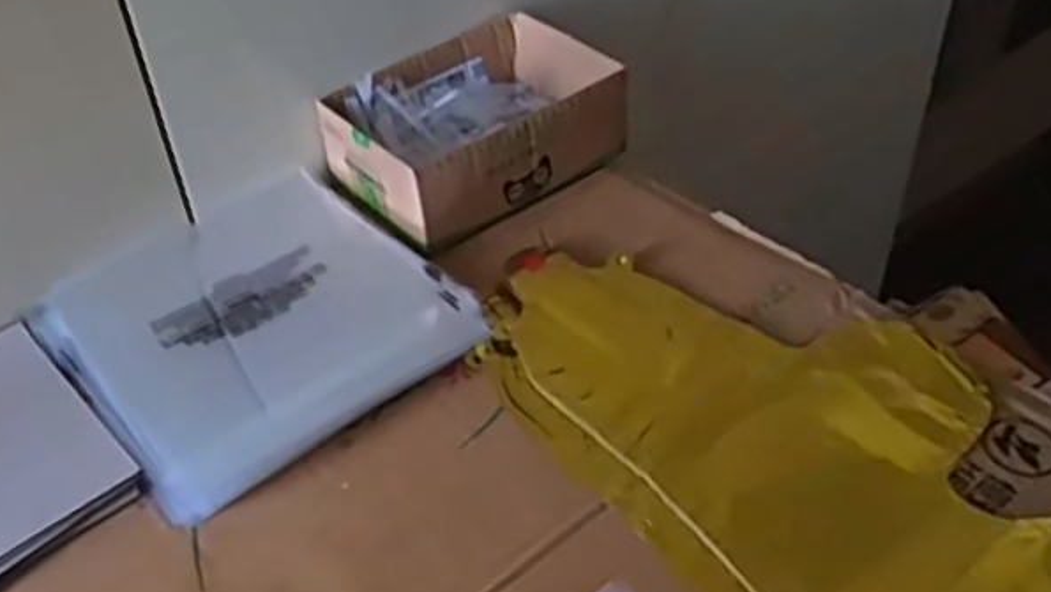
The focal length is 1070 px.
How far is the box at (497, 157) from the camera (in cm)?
75.9
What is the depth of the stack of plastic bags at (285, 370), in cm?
67.6
